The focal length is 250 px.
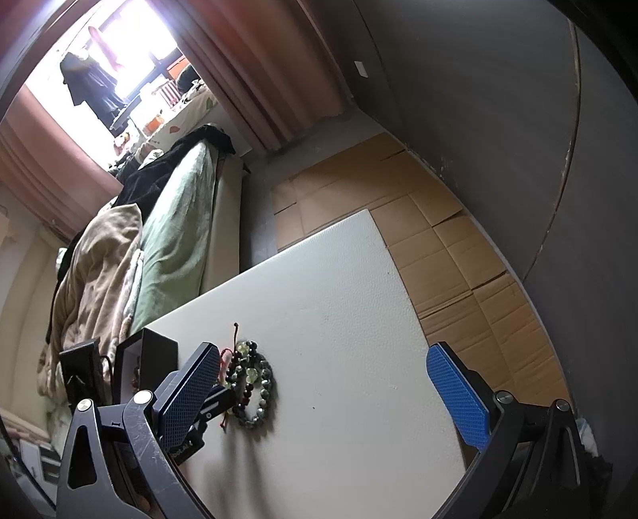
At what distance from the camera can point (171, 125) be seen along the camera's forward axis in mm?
1224

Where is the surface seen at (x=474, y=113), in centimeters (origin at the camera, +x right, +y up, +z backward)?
(34.5, 33.5, -40.2)

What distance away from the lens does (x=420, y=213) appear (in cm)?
76.8

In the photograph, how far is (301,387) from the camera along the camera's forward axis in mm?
188

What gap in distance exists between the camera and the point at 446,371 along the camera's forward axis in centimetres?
8.3

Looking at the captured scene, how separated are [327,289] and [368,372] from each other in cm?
8.8

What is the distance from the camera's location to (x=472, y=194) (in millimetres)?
612

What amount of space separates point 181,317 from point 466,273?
0.672 metres

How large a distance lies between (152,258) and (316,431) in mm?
572

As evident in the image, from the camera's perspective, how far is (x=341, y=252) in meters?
0.244

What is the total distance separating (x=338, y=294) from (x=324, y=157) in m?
1.154

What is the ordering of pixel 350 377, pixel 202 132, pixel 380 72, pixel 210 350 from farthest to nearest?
pixel 202 132
pixel 380 72
pixel 350 377
pixel 210 350

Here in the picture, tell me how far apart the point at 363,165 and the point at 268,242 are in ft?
1.770

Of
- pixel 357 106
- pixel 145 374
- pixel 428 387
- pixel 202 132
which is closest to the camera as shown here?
pixel 428 387

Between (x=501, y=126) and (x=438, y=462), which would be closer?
(x=438, y=462)

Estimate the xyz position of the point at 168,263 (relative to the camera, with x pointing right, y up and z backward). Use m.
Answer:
(-0.377, -0.006, -0.534)

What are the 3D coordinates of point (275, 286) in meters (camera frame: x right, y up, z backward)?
(-0.048, -0.029, -0.263)

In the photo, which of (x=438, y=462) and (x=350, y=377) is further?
(x=350, y=377)

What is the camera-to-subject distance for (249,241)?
1.112m

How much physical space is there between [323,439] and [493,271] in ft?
2.074

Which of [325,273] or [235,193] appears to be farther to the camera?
[235,193]

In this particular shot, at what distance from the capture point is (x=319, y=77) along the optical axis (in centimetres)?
112.7

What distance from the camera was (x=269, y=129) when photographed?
1309 millimetres
